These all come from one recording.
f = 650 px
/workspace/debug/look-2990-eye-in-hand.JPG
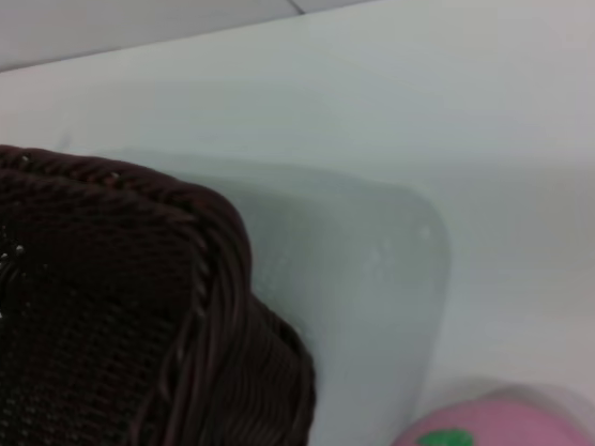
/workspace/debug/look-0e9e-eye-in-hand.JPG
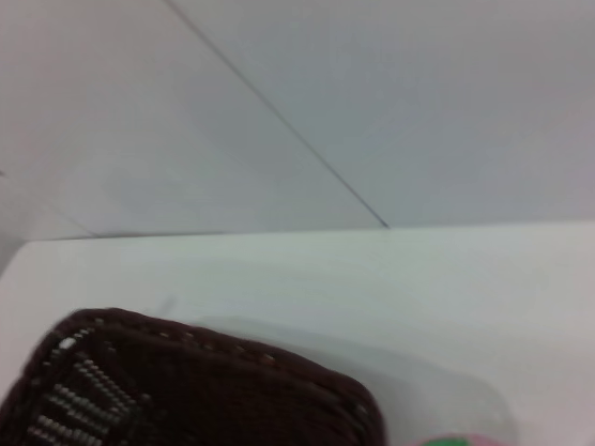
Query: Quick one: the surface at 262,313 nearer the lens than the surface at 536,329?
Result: no
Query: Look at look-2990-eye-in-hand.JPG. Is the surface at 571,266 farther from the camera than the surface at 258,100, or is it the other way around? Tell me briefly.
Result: That would be the surface at 258,100.
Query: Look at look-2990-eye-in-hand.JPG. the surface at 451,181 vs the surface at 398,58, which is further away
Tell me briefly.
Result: The surface at 398,58 is the more distant one.
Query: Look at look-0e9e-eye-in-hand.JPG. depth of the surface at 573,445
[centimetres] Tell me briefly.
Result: 30.2 cm.
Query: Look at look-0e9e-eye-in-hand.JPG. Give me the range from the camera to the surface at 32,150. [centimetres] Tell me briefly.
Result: That's 55.8 cm.
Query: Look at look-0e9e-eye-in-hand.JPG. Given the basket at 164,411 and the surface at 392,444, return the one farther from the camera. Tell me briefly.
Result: The more distant is the basket at 164,411.
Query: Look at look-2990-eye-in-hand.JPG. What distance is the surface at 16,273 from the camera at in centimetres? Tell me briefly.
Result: I'd say 38.4 cm.
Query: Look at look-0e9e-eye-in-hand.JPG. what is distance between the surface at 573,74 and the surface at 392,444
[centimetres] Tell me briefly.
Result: My estimate is 21.3 cm.
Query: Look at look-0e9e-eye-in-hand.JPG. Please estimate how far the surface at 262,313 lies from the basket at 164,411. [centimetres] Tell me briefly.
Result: It comes to 9.7 cm.
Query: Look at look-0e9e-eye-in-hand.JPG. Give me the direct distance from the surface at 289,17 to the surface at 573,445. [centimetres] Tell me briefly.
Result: That's roughly 23.9 cm.
